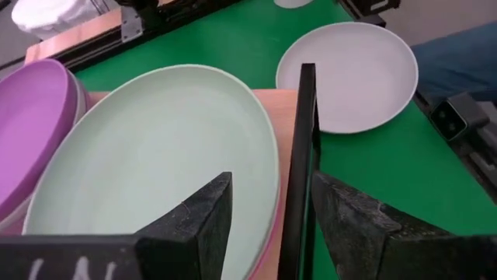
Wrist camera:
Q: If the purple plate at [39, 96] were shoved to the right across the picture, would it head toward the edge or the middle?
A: the middle
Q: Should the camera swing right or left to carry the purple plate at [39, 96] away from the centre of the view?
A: right
